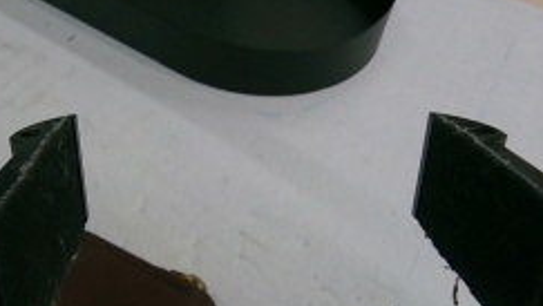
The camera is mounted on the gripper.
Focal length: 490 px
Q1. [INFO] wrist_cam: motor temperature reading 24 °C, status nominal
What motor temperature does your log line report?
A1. 24 °C

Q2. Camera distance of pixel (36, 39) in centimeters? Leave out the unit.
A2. 26.2

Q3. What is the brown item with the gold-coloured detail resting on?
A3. A white surface

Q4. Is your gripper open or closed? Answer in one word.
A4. Open

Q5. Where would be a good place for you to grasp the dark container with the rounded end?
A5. By its thin side wall

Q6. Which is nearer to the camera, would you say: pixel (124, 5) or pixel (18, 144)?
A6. pixel (18, 144)

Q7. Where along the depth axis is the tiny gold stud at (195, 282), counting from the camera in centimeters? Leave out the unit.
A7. 15.9

